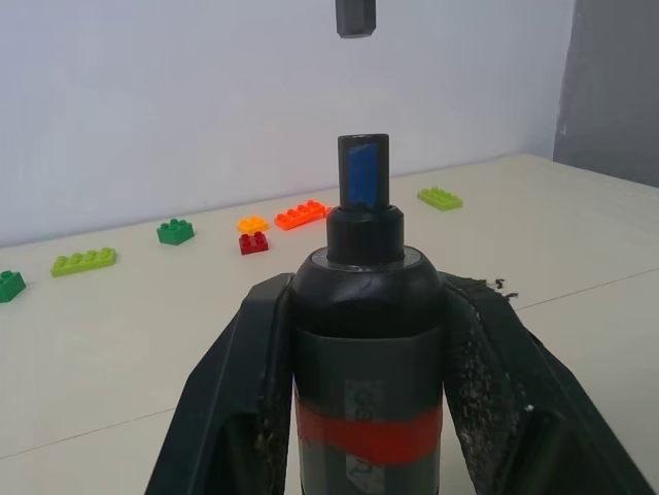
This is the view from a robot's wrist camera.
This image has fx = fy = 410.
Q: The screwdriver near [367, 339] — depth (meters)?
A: approximately 0.077 meters
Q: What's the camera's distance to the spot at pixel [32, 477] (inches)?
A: approximately 8.6 inches
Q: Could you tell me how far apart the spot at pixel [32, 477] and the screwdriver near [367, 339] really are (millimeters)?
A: approximately 243 millimeters
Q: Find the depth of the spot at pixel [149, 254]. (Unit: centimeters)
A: approximately 48.5 centimeters
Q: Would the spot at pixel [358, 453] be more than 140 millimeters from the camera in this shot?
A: nope
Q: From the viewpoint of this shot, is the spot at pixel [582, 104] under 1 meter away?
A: yep
